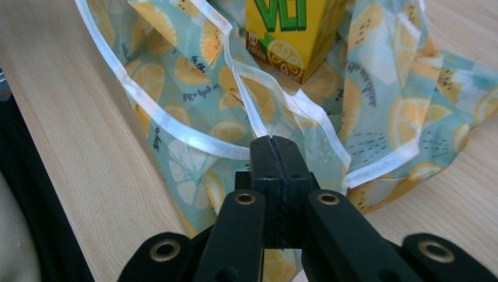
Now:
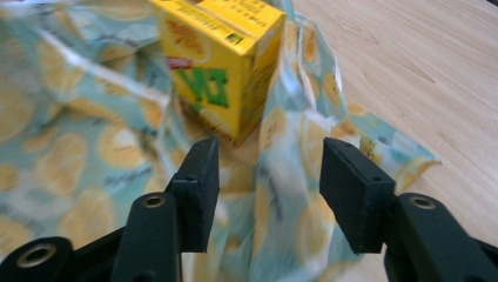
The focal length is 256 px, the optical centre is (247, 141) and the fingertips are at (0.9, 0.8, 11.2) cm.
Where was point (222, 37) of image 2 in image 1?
out of view
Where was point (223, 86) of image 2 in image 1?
[304, 2]
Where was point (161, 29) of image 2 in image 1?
out of view
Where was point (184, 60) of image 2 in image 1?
out of view
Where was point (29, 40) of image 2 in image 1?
out of view
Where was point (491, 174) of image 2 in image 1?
out of view
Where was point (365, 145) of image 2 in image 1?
[442, 73]
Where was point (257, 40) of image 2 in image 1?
out of view
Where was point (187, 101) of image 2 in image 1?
[255, 37]
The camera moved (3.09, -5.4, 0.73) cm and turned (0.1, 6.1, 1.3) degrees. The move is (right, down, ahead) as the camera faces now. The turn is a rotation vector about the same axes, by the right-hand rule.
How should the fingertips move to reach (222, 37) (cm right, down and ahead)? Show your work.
Same point in image 1: out of view, so can't triangulate
Depth ≈ 12.3 cm
Right of the camera = (x - centre x) * depth / focal length = (222 - 247) * 12.3 / 256 = -1.2 cm
Down from the camera = (y - centre y) * depth / focal length = (37 - 141) * 12.3 / 256 = -5.0 cm
From the fingertips = (right, down, depth) - fingertips = (-1.2, -5.0, 12.3) - (0.9, 0.8, 11.2) = (-2.1, -5.8, 1.1) cm
Is that point where the fingertips would close? no
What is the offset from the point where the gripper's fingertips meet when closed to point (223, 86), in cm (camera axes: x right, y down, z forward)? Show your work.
Same point in image 1: (304, 2)
Lens distortion: small
Without the rotation = (304, 2) rotated by (-0.1, -6.1, -1.3) degrees = (273, 4)
Shift in y = 4 - 86 = -82 px
Pixels from centre = 4 - 141 = -137 px
Depth = (focal length * move down - pixels from centre * move ahead) / shift = (256 * (-5.4) - (-137) * 0.73) / (-82) = (-1382.4 - (-100.01)) / (-82) = -1282.39 / (-82) = 15.6 cm
Right of the camera = (x - centre x) * depth / focal length = (223 - 247) * 15.6 / 256 = -1.5 cm
Down from the camera = (y - centre y) * depth / focal length = (86 - 141) * 15.6 / 256 = -3.4 cm
From the fingertips = (right, down, depth) - fingertips = (-1.5, -3.4, 15.6) - (0.9, 0.8, 11.2) = (-2.4, -4.2, 4.4) cm
Is that point where the fingertips would close? no
